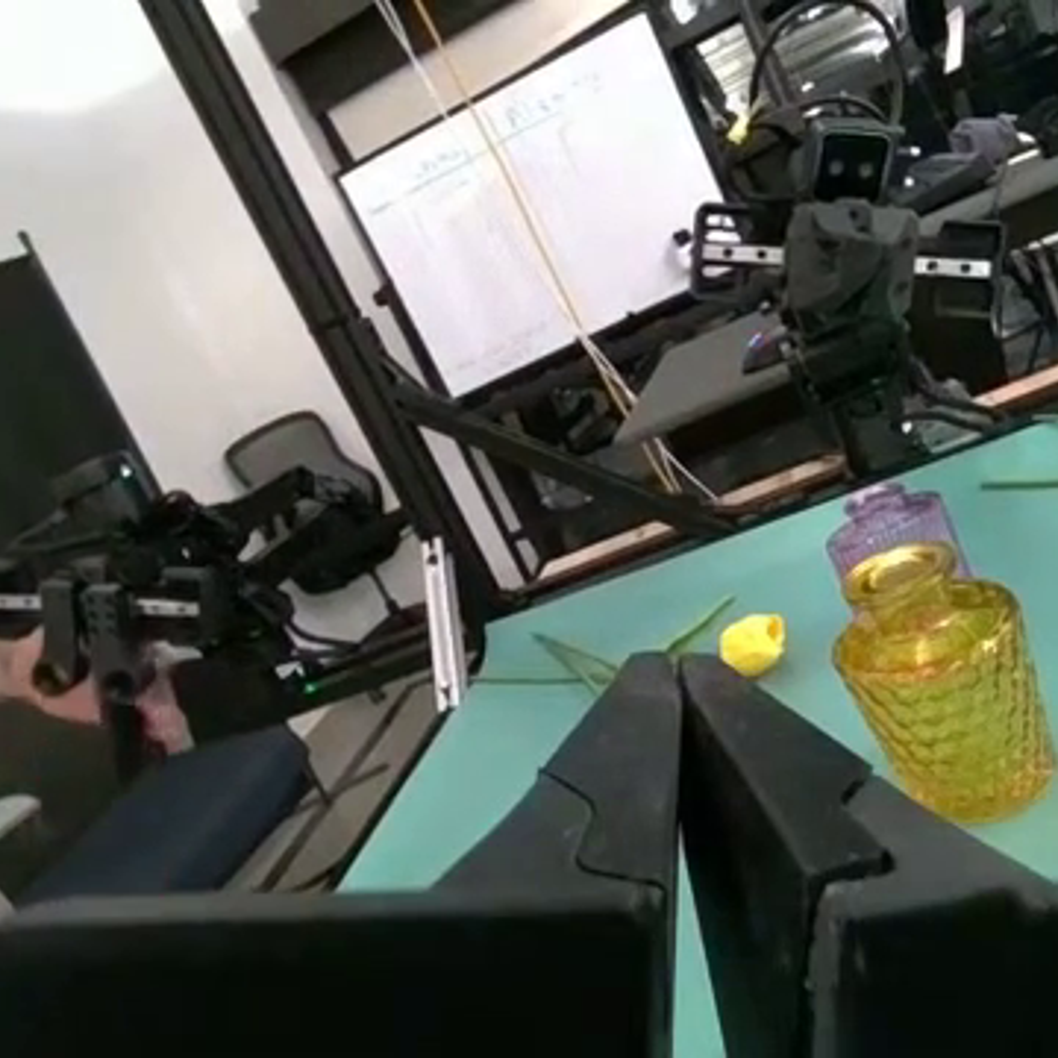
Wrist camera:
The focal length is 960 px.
quick check: the purple vase at (897, 515) or the yellow vase at (930, 645) closer to cam?
A. the purple vase B. the yellow vase
B
How long would the yellow vase at (930, 645) be if I held it up to a ruler?
A. 18.1 cm B. 29.8 cm C. 11.0 cm
C
Could you tell me whether the yellow vase at (930, 645) would fit into a gap 4 cm wide?
A. Yes B. No
B
How far are the purple vase at (897, 515) and the yellow vase at (930, 645) from each other?
A. 15.4 cm B. 27.2 cm
A
